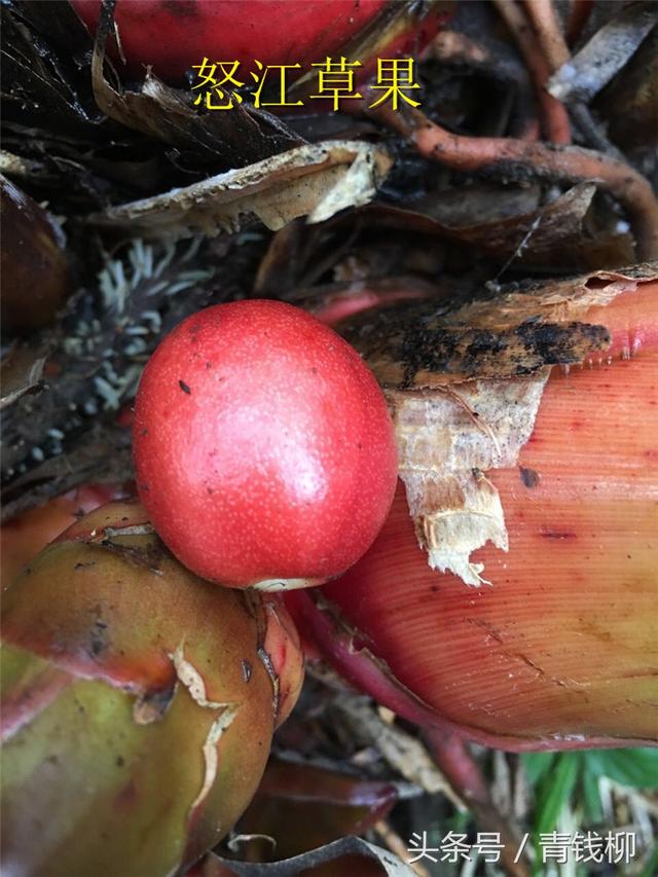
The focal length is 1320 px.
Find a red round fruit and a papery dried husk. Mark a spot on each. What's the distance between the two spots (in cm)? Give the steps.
Red round fruit: pixel (263, 446), depth ≈ 16.1 cm
Papery dried husk: pixel (260, 192), depth ≈ 18.6 cm
Gap in the image plane ≈ 3.6 cm
Depth gap = 18.6 - 16.1 = 2.5 cm
Straight-line distance = √(gap in the image plane² + depth gap²) = √(3.6² + 2.5²) = 4.4 cm
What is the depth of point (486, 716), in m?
0.188
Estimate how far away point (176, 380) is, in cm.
16.6
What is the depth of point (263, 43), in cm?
17.8
